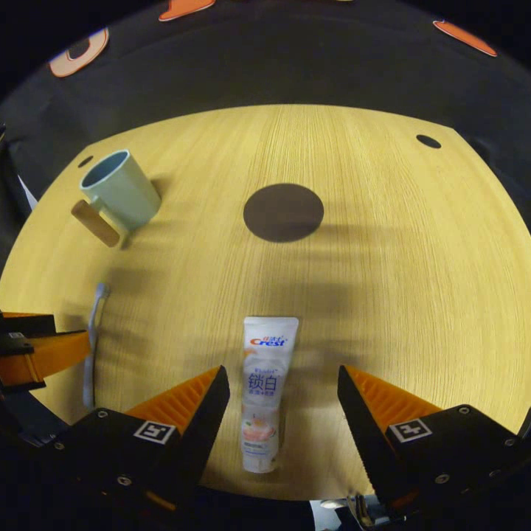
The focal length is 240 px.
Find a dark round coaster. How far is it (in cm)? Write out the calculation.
Location: (282, 207)
Edges: (243, 213), (323, 213)
Span in the image = 323 - 243 = 80 px
True span: about 8.7 cm
Depth = focal length * true span / span in the image = 240 * 8.7 / 80 = 26.1 cm
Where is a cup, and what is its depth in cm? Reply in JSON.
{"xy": [118, 189], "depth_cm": 18.8}
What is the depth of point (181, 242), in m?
0.24
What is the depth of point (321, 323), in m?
0.20
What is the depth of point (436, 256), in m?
0.22
